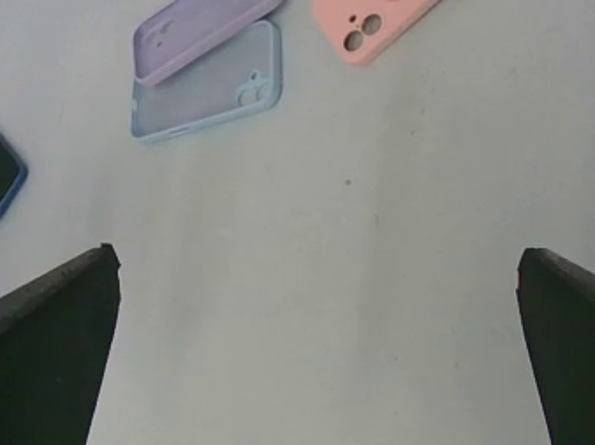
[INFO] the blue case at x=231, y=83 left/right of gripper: left
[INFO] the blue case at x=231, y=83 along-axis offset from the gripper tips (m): 0.34
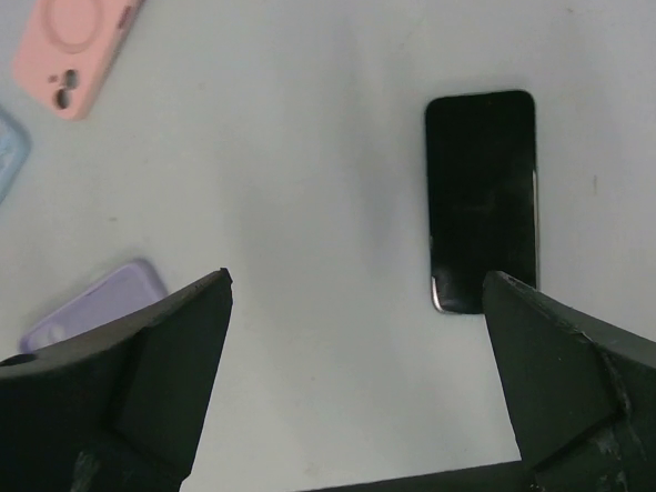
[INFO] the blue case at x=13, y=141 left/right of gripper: left
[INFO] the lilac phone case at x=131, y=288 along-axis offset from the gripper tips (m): 0.11
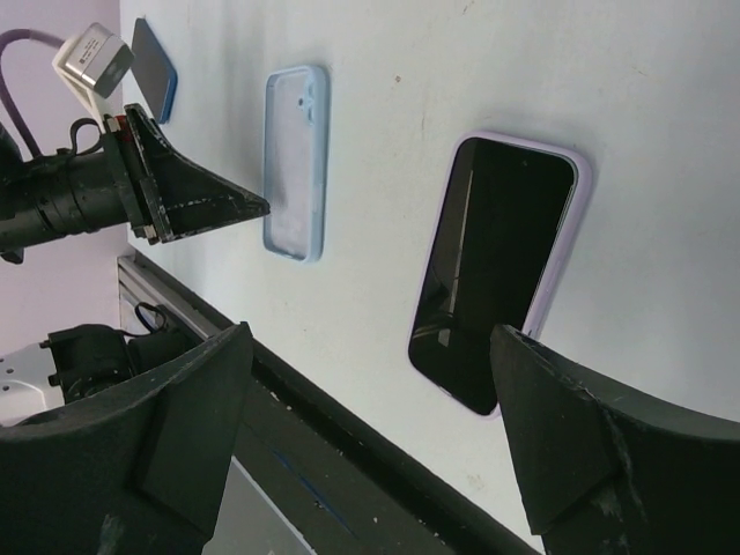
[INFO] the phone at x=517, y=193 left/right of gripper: right
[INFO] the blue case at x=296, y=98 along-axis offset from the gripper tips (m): 0.26
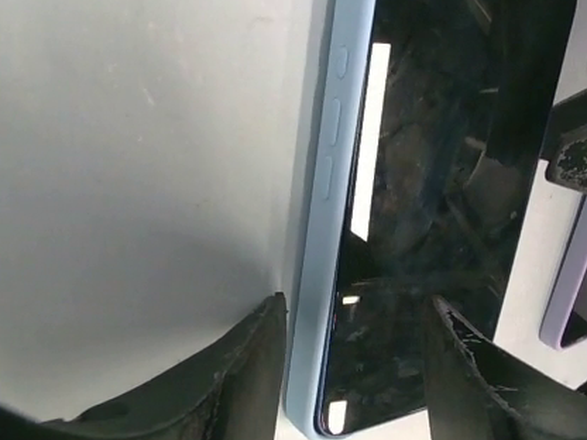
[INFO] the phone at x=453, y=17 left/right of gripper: right
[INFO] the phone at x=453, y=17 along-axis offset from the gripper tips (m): 0.05
